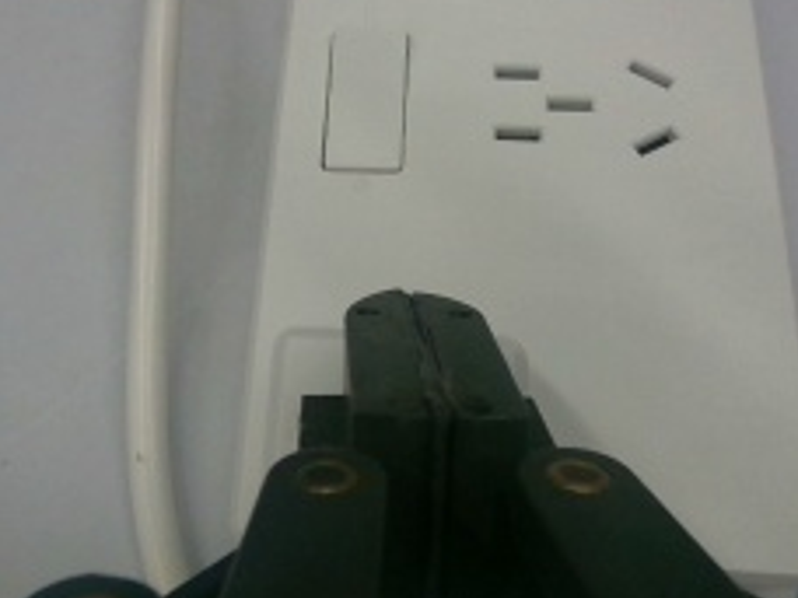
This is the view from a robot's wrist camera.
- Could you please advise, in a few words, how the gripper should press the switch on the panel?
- Push gently with closed jaws
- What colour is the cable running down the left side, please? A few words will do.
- Off-white or cream
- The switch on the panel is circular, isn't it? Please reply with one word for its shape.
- Rectangular
